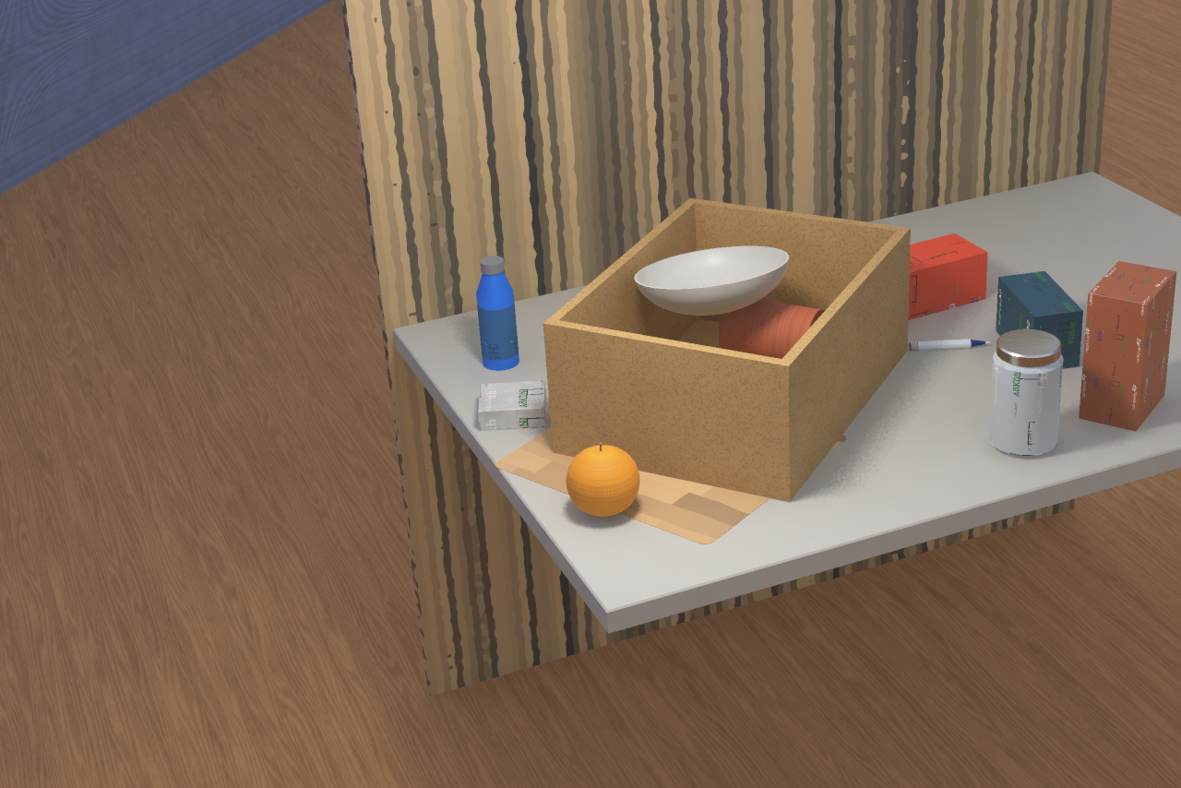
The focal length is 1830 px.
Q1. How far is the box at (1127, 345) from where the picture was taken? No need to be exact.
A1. 7 feet

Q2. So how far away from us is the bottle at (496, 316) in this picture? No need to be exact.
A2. 8 feet

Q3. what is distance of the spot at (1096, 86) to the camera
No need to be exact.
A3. 9 feet

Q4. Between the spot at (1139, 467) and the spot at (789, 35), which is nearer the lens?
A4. the spot at (1139, 467)

